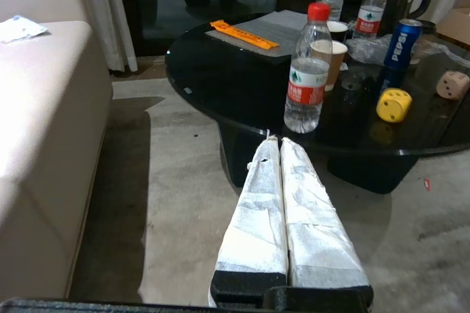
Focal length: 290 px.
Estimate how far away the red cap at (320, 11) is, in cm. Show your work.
Real size: about 3.2 cm
Opposite edges: (308, 11), (330, 11)
Apparent size = 330 - 308 = 22 px
Distance from the camera = focal length * real size / apparent size = 290 * 3.2 / 22 = 42.2 cm
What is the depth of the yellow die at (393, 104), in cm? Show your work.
Real size: about 6.8 cm
Opposite edges: (385, 120), (401, 89)
Apparent size = sqrt((401 - 385)^2 + (120 - 89)^2) = 35 px
Distance from the camera = focal length * real size / apparent size = 290 * 6.8 / 35 = 56.3 cm
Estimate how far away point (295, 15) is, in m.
1.152
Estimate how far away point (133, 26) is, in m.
1.720
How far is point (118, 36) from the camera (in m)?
1.543
